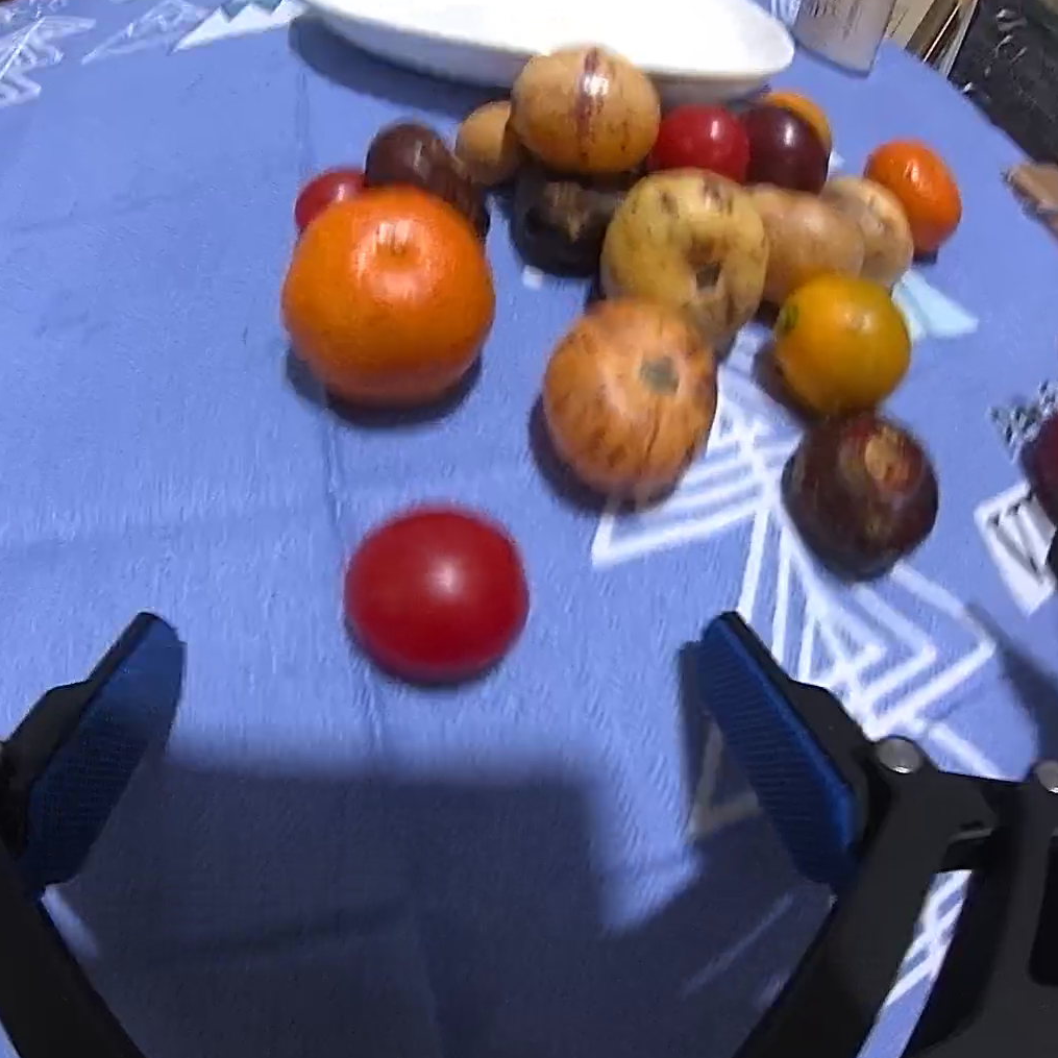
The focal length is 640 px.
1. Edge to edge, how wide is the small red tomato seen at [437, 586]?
around 31 mm
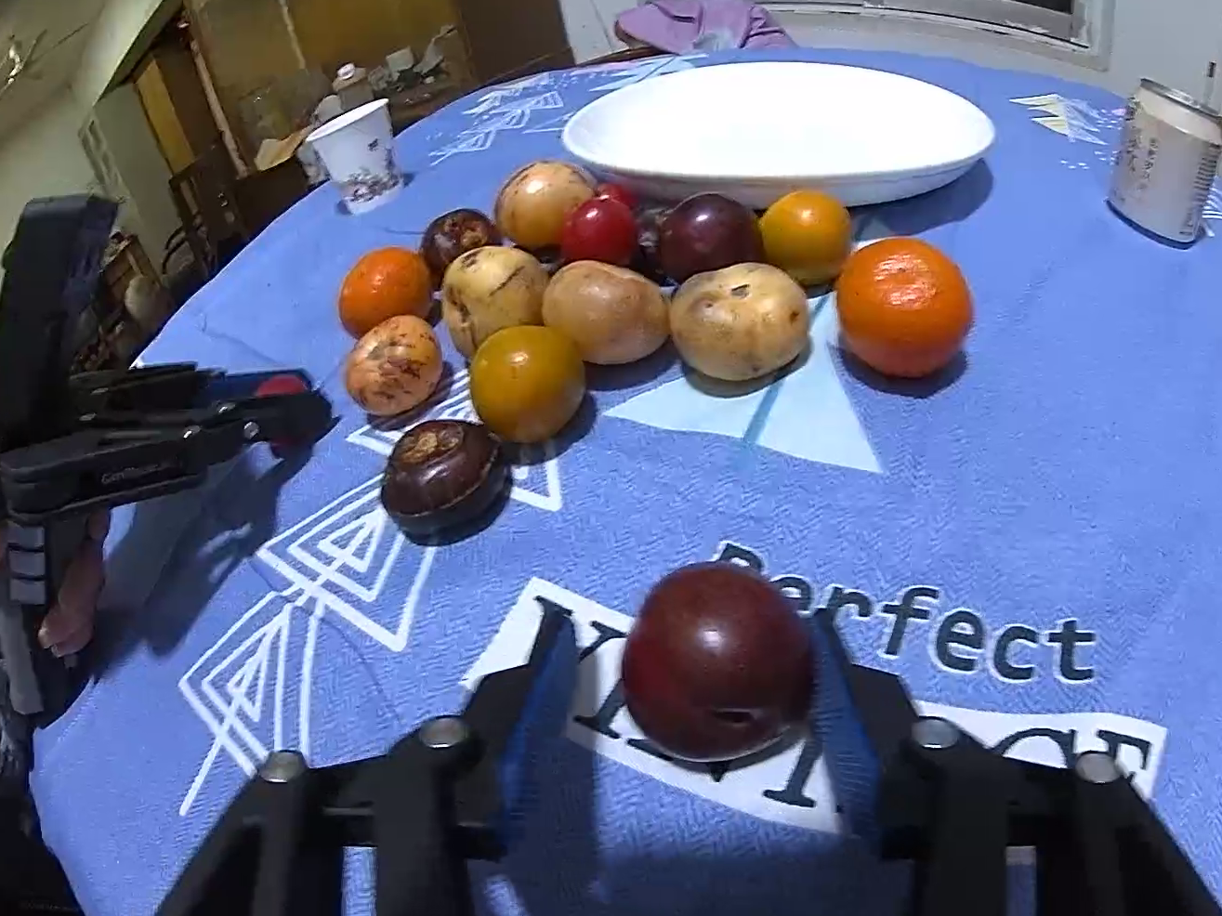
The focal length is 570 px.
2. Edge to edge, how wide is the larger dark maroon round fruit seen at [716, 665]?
around 36 mm
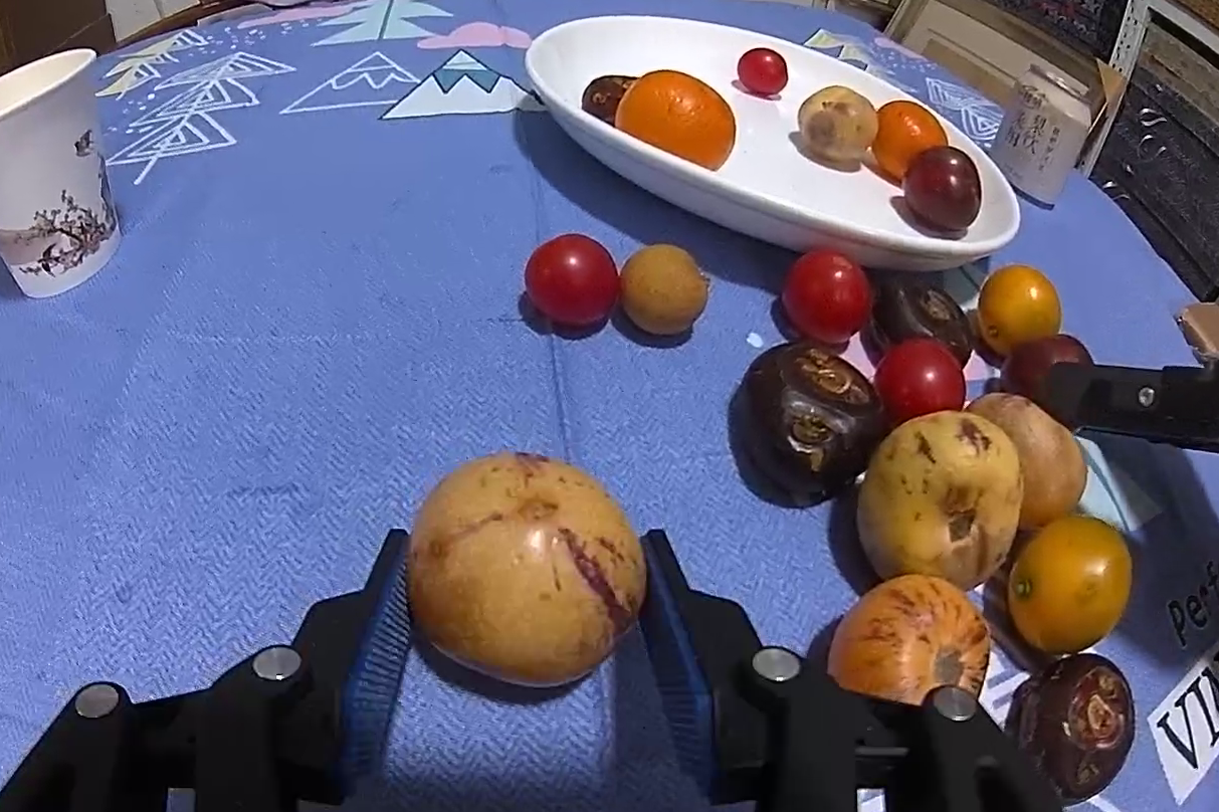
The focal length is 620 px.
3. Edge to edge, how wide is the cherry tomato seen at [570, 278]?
around 27 mm
